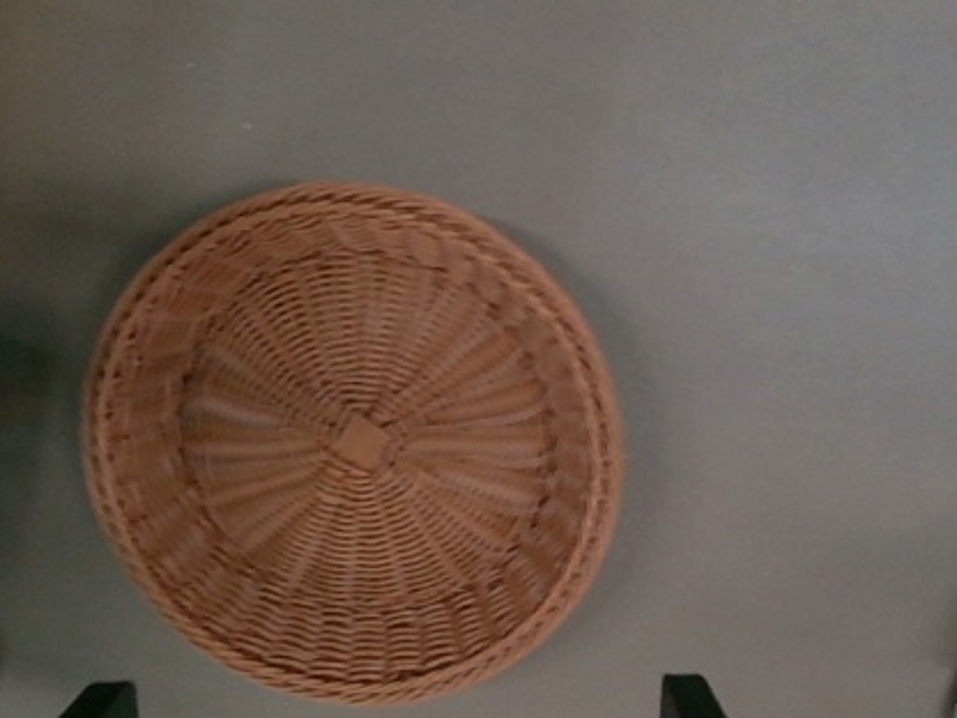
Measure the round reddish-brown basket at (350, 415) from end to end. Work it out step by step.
Physical span: about 28.9 cm
Edges: (86, 444), (619, 444)
Span in the image = 619 - 86 = 533 px
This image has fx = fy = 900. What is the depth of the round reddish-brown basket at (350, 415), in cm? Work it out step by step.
Depth = focal length * physical span / span in the image = 900 * 28.9 / 533 = 48.8 cm
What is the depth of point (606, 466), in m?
0.476
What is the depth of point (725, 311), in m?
0.509
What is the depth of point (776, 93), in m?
0.481
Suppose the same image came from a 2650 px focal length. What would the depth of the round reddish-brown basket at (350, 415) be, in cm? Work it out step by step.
Depth = focal length * physical span / span in the image = 2650 * 28.9 / 533 = 143.7 cm
